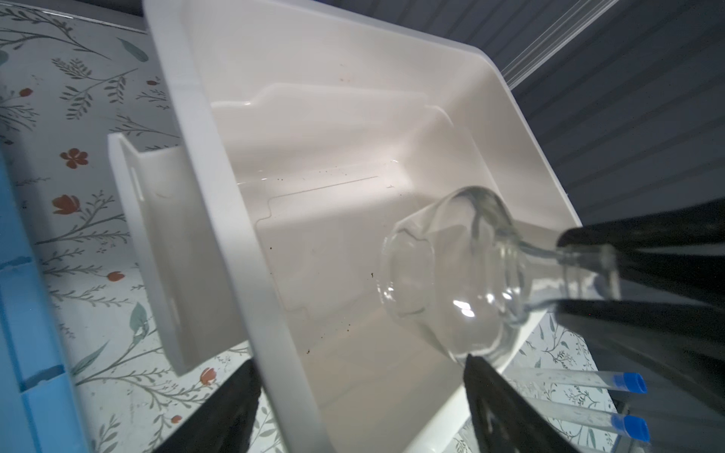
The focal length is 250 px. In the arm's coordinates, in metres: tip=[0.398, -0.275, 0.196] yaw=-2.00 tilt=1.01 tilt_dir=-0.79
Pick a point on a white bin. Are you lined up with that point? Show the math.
White bin: pixel (341, 115)
Going straight down, the gripper lands at: (265, 366)
Error right in the image ≈ 0.020 m
Error up in the image ≈ 0.204 m
Image right, in the arm's axes = (cos(yaw), sin(yaw)) = (cos(-2.00), sin(-2.00)) = (-0.416, -0.909)
Image up, in the arm's axes = (-sin(yaw), cos(yaw)) = (0.909, -0.416)
Move = error right × image right + error up × image up = 0.020 × (-0.416, -0.909) + 0.204 × (0.909, -0.416) = (0.177, -0.103) m
Target = tip + move = (0.398, -0.275) + (0.177, -0.103) = (0.575, -0.378) m
Distance to move = √(0.177² + (-0.103)²) = 0.205 m
Lined up (within 0.02 m)? 0.205 ≥ 0.02, so no
